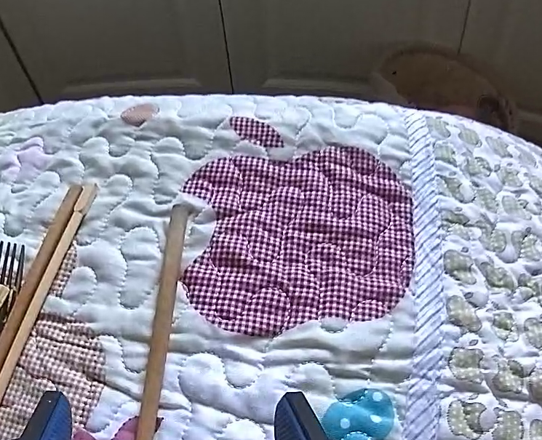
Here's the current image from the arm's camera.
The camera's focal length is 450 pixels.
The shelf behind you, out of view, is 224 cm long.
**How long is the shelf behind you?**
The shelf behind me is 224 cm long.

**Now determine: the lone chopstick near <152, 413> or the surface at <311, 190>, which is farther from the camera?**
Checking the lone chopstick near <152, 413> against the surface at <311, 190>, the farther from the camera turns out to be the surface at <311, 190>.

**What distance separates the quilted cloth near <278, 273> from the camera (centimeters)? Roughly is fine.**
The distance between the lens and the quilted cloth near <278, 273> is 22 cm.

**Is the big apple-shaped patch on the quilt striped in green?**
No, it's red and white checked.

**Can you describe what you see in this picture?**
I see a quilted cloth with a checked apple patch, with wooden sticks and part of a fork lying on it, and my two gripper tips at the bottom edge.

**Is the distance from the camera to the surface at <472, 330> greater than the distance to the surface at <280, 162>? Answer yes or no.**
No.

